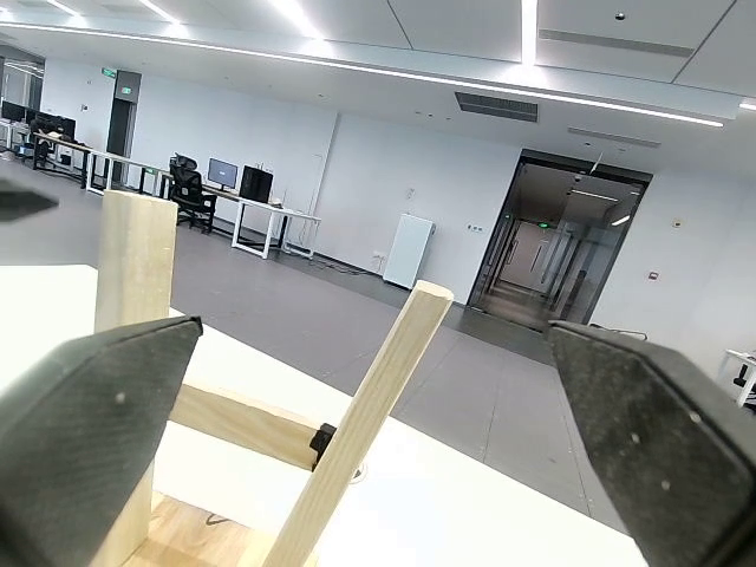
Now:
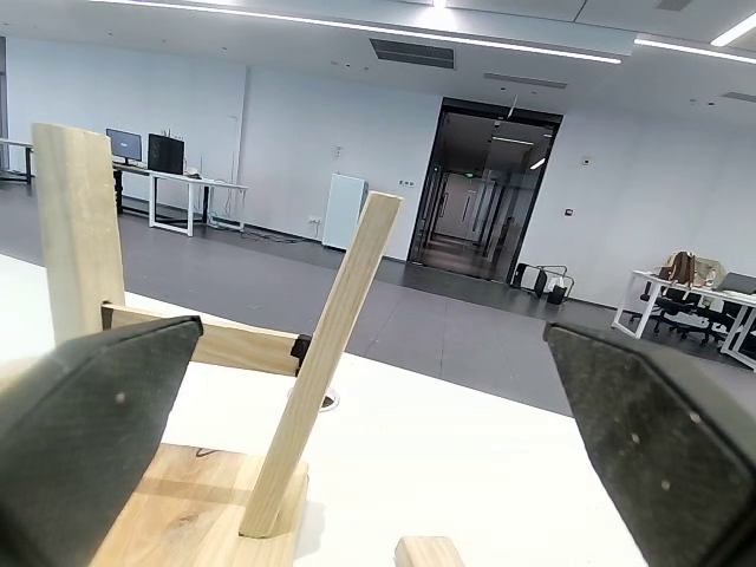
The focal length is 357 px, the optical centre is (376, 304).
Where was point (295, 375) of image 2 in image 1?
[312, 470]
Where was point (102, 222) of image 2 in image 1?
[155, 284]
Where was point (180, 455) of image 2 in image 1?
[190, 518]
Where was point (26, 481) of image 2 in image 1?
on the gripper
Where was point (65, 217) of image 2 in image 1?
[118, 281]
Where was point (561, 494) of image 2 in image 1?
out of view
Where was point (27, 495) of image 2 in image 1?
on the gripper
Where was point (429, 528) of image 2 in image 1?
out of view
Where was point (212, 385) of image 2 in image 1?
hidden
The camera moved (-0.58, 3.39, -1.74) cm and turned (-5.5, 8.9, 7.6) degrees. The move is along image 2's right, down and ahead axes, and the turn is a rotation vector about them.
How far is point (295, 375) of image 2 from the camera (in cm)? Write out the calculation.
Same point in image 1: (312, 470)
Lens distortion: small
With the camera's turn undone = (312, 470) rotated by (5.5, -8.9, -7.6) degrees = (277, 446)
Disparity in y = 446 - 375 = 71 px
Pixels from centre = 446 - 304 = 142 px
Depth = (focal length · move down - pixels from centre · move ahead) / disparity = (357 · 3.39 - 142 · (-1.74)) / 71 = (1210.23 - (-247.08)) / 71 = 1457.31 / 71 = 20.5 cm
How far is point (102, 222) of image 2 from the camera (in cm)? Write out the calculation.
Same point in image 1: (155, 284)
Lens distortion: small
With the camera's turn undone = (155, 284) rotated by (5.5, -8.9, -7.6) degrees = (64, 282)
Disparity in y = 282 - 222 = 60 px
Pixels from centre = 282 - 304 = -22 px
Depth = (focal length · move down - pixels from centre · move ahead) / disparity = (357 · 3.39 - (-22) · (-1.74)) / 60 = (1210.23 - 38.28) / 60 = 1171.95 / 60 = 19.5 cm
